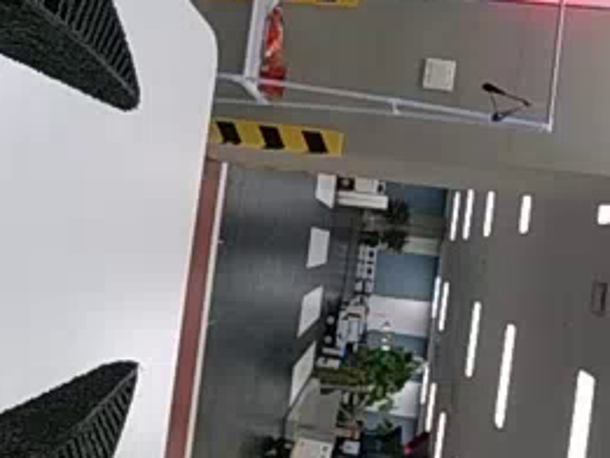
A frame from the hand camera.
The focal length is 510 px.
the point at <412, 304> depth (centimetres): 1039
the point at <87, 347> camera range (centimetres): 45
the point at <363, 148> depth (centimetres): 210
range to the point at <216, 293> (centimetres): 336
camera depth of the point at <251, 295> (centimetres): 418
